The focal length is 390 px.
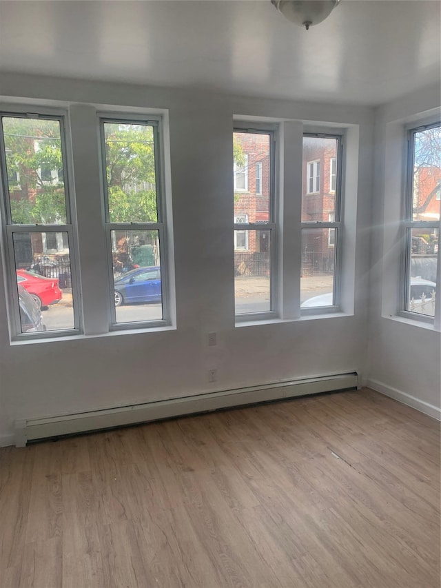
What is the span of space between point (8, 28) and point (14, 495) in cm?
260

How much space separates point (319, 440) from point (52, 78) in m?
3.23

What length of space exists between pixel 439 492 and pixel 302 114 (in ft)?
9.89

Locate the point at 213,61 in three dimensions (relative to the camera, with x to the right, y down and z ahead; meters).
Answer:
(-0.04, -1.48, 2.50)

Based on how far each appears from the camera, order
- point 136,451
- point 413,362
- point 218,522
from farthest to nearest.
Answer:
point 413,362 → point 136,451 → point 218,522

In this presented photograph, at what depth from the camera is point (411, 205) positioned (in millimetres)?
3549

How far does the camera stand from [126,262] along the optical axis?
3223mm

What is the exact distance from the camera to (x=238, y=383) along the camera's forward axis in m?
3.53

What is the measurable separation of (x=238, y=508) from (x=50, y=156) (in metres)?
2.73

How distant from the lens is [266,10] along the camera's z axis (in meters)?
1.92

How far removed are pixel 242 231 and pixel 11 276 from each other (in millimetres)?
1897

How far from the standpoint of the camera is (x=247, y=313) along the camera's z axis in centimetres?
363

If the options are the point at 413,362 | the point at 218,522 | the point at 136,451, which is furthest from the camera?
the point at 413,362

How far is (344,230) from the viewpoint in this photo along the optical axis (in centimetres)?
386

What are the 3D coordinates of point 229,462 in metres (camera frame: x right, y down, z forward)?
(0.06, 1.15, 2.69)

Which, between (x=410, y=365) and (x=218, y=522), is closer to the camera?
(x=218, y=522)

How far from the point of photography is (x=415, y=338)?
3410 mm

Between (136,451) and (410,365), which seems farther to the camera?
(410,365)

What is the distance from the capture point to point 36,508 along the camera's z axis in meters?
2.26

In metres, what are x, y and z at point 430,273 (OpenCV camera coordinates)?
(1.79, -0.18, 3.35)

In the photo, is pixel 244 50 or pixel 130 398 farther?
pixel 130 398

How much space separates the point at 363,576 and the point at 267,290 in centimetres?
233

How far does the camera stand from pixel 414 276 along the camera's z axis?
140 inches
